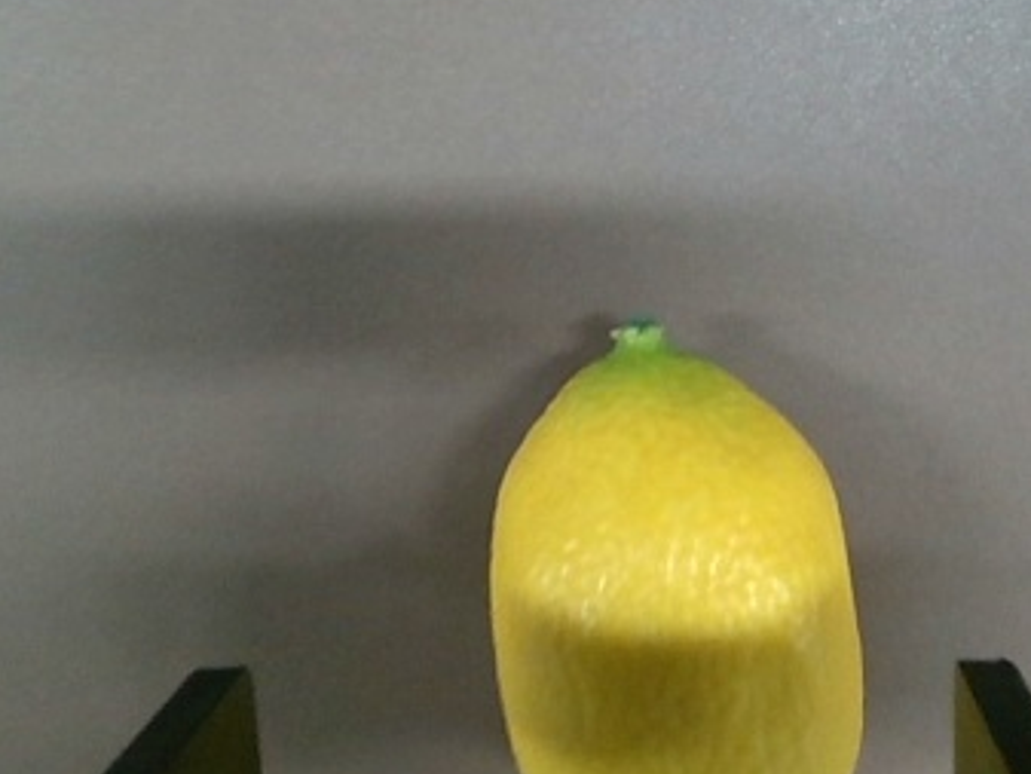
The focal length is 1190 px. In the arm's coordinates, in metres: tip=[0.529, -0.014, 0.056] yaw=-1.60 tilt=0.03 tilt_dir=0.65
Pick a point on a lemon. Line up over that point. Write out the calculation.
Lemon: pixel (668, 558)
Spot straight below the gripper: (609, 673)
Error right in the picture ≈ 0.008 m
Error up in the picture ≈ 0.015 m
Picture right, in the arm's axes = (cos(yaw), sin(yaw)) = (cos(-1.60), sin(-1.60)) = (-0.029, -1.000)
Picture up, in the arm's axes = (-sin(yaw), cos(yaw)) = (1.000, -0.029)
Move = error right × picture right + error up × picture up = 0.008 × (-0.029, -1.000) + 0.015 × (1.000, -0.029) = (0.015, -0.008) m
New position = tip + move = (0.529, -0.014) + (0.015, -0.008) = (0.544, -0.022) m
Distance to move = √(0.015² + (-0.008)²) = 0.017 m
Lined up before the move (within 0.02 m)? 0.017 < 0.02, so yes
